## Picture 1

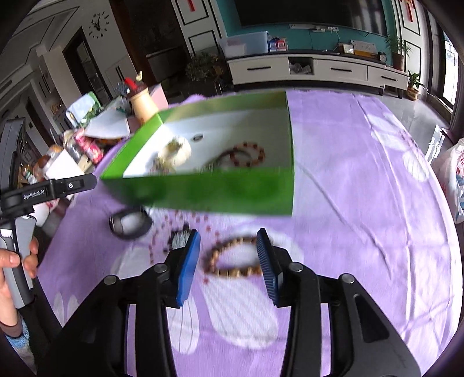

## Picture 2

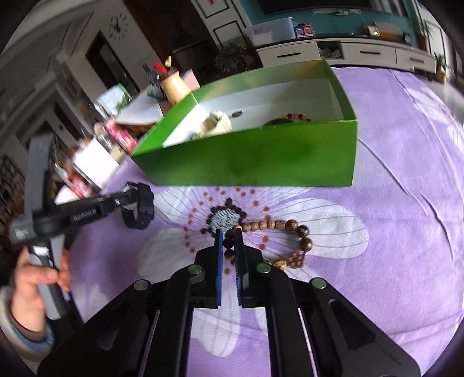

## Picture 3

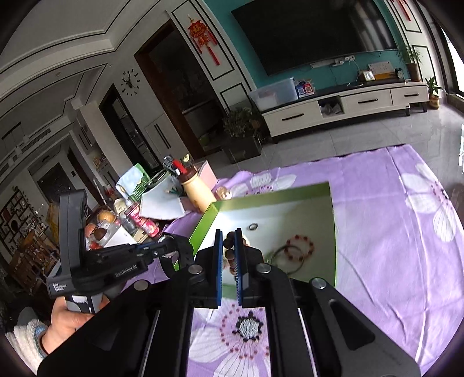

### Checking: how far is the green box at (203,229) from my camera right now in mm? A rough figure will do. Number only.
395

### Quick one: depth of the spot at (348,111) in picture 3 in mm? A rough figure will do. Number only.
1349

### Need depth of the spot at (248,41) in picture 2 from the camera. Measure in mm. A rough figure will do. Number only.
1469

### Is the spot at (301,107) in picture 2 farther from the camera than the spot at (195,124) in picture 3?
No

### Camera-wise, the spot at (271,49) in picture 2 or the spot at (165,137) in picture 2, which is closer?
spot at (165,137) in picture 2

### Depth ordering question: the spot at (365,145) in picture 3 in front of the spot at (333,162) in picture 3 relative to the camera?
No

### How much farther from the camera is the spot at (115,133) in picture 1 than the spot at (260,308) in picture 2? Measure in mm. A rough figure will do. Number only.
312

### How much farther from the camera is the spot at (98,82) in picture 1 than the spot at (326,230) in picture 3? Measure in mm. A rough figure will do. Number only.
2072

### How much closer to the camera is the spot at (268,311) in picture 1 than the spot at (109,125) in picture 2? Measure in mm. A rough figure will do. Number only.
303

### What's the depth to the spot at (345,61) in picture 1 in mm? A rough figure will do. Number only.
1107

